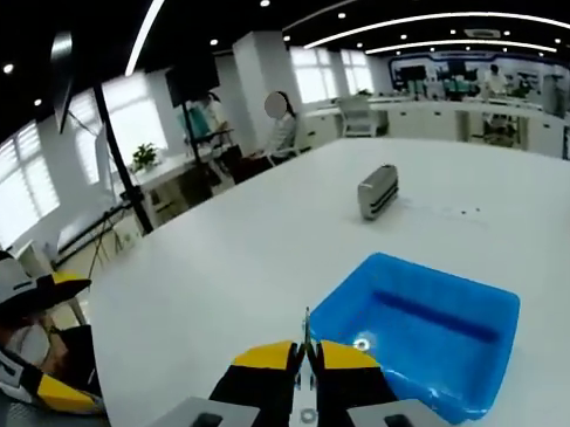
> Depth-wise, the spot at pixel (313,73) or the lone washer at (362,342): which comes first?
The lone washer at (362,342)
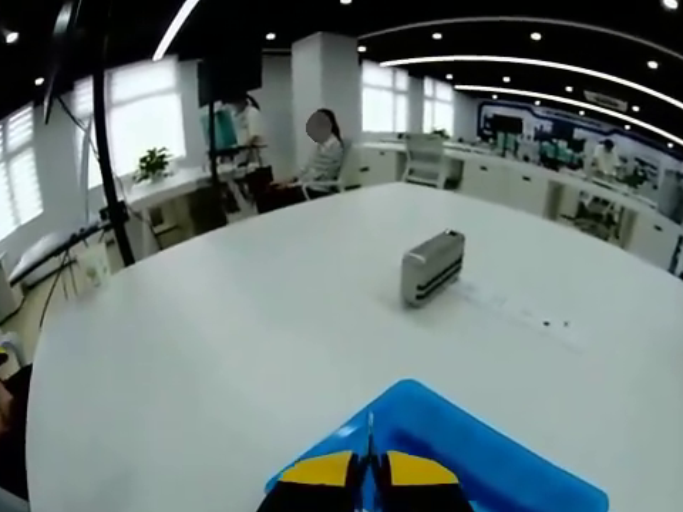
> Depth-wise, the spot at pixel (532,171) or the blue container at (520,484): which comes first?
The blue container at (520,484)
